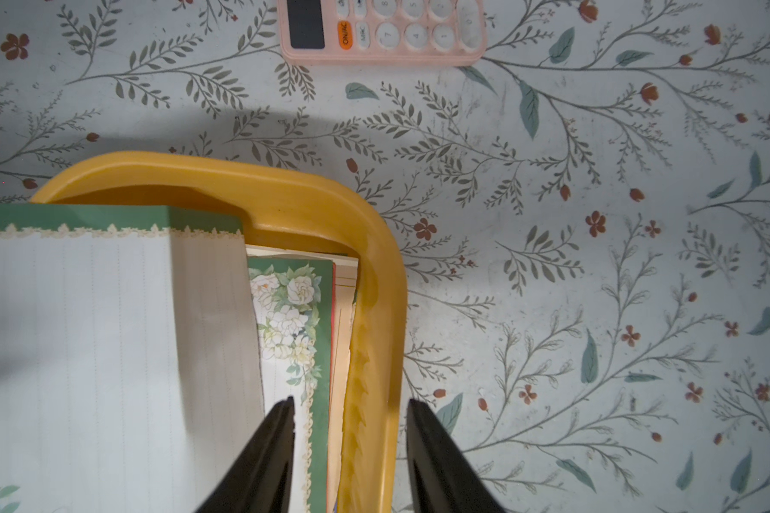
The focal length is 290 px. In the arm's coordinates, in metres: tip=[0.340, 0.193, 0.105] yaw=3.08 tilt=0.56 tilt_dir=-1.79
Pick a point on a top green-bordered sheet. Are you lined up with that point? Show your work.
Top green-bordered sheet: pixel (69, 335)
Going straight down, the gripper lands at: (343, 357)
Offset right in the picture ≈ -0.114 m
Offset up in the picture ≈ 0.021 m
Picture right, in the arm's axes = (cos(yaw), sin(yaw)) = (cos(3.08), sin(3.08)) = (-0.998, 0.062)
Picture up, in the arm's axes = (-sin(yaw), cos(yaw)) = (-0.062, -0.998)
Move = offset right * picture right + offset up * picture up = -0.114 * (-0.998, 0.062) + 0.021 * (-0.062, -0.998) = (0.112, -0.028) m
New position = tip + move = (0.340, 0.193) + (0.112, -0.028) = (0.452, 0.165) m
Distance to move = sqrt(0.112^2 + (-0.028)^2) = 0.115 m
Lined up (within 0.02 m)? 0.115 >= 0.02, so no
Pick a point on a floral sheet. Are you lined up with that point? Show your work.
Floral sheet: pixel (286, 312)
Going straight down, the gripper lands at: (343, 357)
Offset right in the picture ≈ -0.034 m
Offset up in the picture ≈ 0.025 m
Picture right, in the arm's axes = (cos(yaw), sin(yaw)) = (cos(3.08), sin(3.08)) = (-0.998, 0.062)
Picture up, in the arm's axes = (-sin(yaw), cos(yaw)) = (-0.062, -0.998)
Move = offset right * picture right + offset up * picture up = -0.034 * (-0.998, 0.062) + 0.025 * (-0.062, -0.998) = (0.032, -0.027) m
New position = tip + move = (0.340, 0.193) + (0.032, -0.027) = (0.372, 0.166) m
Distance to move = sqrt(0.032^2 + (-0.027)^2) = 0.042 m
Lined up (within 0.02 m)? 0.042 >= 0.02, so no
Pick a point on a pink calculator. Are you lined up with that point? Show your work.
Pink calculator: pixel (382, 31)
Going straight down, the gripper lands at: (343, 357)
Offset right in the picture ≈ 0.022 m
Offset up in the picture ≈ 0.194 m
Picture right, in the arm's axes = (cos(yaw), sin(yaw)) = (cos(3.08), sin(3.08)) = (-0.998, 0.062)
Picture up, in the arm's axes = (-sin(yaw), cos(yaw)) = (-0.062, -0.998)
Move = offset right * picture right + offset up * picture up = 0.022 * (-0.998, 0.062) + 0.194 * (-0.062, -0.998) = (-0.034, -0.192) m
New position = tip + move = (0.340, 0.193) + (-0.034, -0.192) = (0.306, 0.001) m
Distance to move = sqrt((-0.034)^2 + (-0.192)^2) = 0.195 m
Lined up (within 0.02 m)? 0.195 >= 0.02, so no
